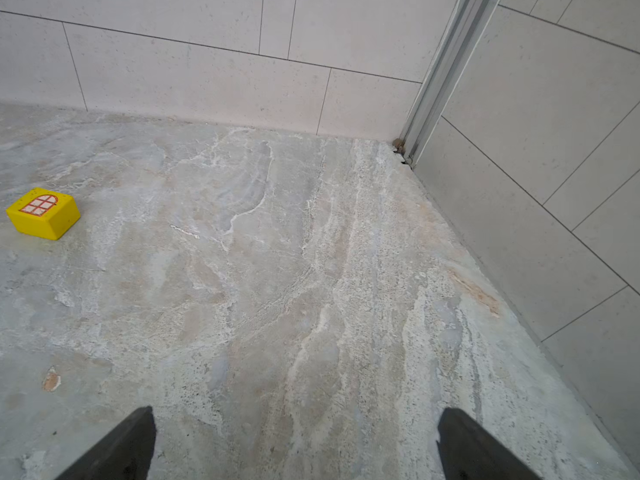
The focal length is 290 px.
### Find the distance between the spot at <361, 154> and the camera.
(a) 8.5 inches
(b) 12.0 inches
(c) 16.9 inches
c

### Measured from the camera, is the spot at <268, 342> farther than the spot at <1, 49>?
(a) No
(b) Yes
a

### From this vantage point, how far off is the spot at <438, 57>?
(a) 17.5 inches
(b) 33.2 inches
a

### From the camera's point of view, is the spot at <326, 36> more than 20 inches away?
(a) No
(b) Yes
a

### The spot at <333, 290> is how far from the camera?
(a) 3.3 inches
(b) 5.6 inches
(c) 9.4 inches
c

